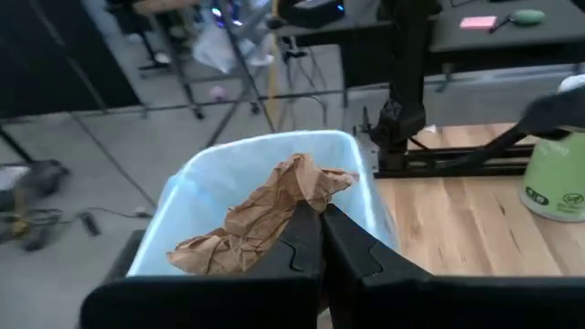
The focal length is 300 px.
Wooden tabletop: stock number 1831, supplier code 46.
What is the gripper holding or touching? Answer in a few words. Crumpled brown paper
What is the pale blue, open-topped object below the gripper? It is a bin, or a similar open container.
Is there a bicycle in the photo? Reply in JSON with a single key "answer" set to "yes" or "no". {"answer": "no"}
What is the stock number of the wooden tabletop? The stock number of the wooden tabletop is 1831.
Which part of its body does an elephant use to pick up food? An elephant uses its trunk to pick up food.
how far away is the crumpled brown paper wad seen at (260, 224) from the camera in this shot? approx. 117 millimetres
